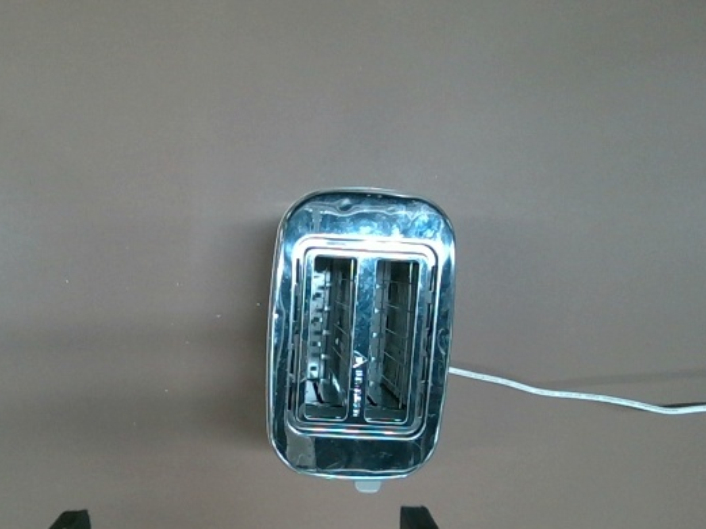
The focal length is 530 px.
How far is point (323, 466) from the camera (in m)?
0.46
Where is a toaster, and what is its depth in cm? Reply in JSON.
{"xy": [365, 352], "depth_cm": 44.9}
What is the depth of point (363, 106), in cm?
60.0
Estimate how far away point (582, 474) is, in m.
0.65
